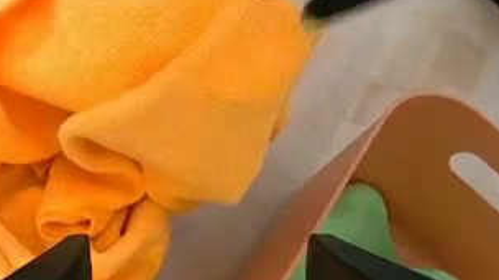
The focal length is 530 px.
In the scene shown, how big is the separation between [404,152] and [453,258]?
94 mm

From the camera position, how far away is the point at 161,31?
8.09 inches

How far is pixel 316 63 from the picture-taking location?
1.503 feet

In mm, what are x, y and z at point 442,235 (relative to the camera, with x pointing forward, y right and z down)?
(396, 132, 67)

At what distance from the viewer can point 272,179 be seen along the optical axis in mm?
396

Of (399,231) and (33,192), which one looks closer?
(33,192)

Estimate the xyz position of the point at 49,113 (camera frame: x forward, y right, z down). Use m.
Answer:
(0.238, -0.093, -0.013)

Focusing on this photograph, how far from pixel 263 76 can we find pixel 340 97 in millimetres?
260

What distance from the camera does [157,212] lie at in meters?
0.25

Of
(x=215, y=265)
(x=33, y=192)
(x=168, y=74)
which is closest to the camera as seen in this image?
(x=168, y=74)

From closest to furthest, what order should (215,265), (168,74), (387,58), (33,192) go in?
(168,74), (33,192), (215,265), (387,58)

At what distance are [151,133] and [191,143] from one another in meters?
0.02

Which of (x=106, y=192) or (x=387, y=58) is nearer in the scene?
(x=106, y=192)

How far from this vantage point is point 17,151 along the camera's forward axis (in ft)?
0.76

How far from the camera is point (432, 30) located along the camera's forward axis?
53.5 centimetres

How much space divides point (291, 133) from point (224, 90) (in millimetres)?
222

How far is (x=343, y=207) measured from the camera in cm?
37.3

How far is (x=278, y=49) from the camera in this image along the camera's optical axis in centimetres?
20.5

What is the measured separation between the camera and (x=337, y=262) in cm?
9.7

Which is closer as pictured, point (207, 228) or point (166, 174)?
point (166, 174)

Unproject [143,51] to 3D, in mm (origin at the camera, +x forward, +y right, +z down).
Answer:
(207, -42, -35)

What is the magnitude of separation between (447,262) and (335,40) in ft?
0.66

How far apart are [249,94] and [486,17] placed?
0.45 m
